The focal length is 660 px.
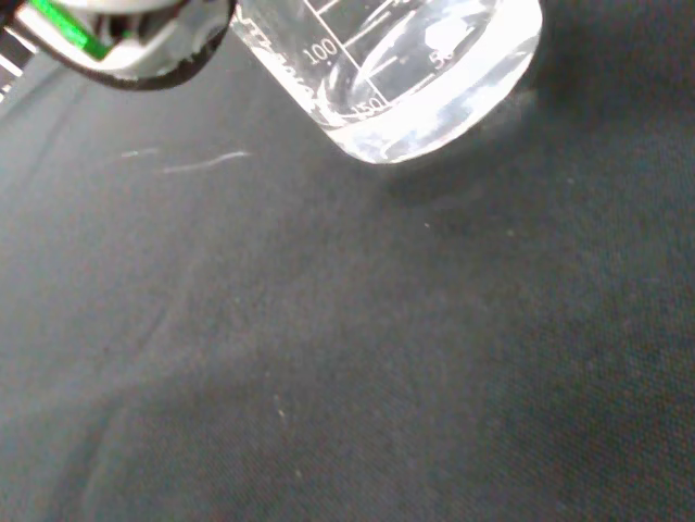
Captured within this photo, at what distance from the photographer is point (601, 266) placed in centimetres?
11.8

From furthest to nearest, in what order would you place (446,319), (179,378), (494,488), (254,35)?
(179,378), (254,35), (446,319), (494,488)

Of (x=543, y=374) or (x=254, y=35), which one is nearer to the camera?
(x=543, y=374)

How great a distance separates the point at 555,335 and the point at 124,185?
0.771ft

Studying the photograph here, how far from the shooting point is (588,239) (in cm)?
12.3

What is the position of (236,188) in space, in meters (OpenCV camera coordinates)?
(-0.039, -0.025, 0.228)

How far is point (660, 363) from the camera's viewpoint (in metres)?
0.101

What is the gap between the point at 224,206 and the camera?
0.225 m

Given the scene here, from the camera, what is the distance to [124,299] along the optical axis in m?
0.231

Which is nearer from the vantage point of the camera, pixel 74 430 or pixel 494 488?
pixel 494 488

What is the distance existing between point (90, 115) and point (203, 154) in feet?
0.613

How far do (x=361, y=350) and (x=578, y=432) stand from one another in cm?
5.2

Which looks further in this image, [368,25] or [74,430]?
[74,430]

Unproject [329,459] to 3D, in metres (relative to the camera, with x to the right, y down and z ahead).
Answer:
(-0.004, 0.039, 0.130)

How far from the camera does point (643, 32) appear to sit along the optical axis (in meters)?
0.147

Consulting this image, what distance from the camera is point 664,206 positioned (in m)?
0.117

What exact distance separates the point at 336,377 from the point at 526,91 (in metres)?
0.081

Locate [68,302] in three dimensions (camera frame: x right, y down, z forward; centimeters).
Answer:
(-11.0, 1.6, 26.1)

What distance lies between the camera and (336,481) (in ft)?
0.415

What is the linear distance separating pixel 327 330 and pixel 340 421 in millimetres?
25

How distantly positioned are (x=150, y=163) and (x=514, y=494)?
238mm

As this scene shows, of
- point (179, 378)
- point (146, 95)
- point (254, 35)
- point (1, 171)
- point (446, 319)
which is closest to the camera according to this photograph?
point (446, 319)

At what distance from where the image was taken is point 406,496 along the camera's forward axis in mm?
115
